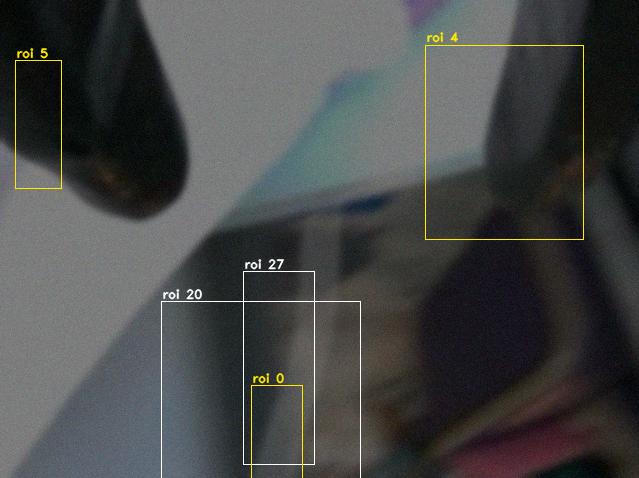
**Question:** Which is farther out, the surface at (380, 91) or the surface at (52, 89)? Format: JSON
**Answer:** {"answer": "surface at (380, 91)"}

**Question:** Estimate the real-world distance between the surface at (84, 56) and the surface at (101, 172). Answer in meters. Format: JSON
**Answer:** {"answer_m": 0.015}

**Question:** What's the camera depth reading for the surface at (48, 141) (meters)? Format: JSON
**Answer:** {"answer_m": 0.076}

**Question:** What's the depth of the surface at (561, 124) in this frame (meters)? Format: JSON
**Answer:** {"answer_m": 0.068}

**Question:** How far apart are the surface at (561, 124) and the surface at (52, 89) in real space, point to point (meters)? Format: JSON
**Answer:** {"answer_m": 0.052}

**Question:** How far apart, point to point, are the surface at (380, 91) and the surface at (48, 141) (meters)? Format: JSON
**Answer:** {"answer_m": 0.387}

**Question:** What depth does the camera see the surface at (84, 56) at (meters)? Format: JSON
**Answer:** {"answer_m": 0.074}

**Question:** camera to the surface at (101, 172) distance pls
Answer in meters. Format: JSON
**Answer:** {"answer_m": 0.084}

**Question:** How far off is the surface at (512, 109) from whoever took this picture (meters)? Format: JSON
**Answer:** {"answer_m": 0.088}

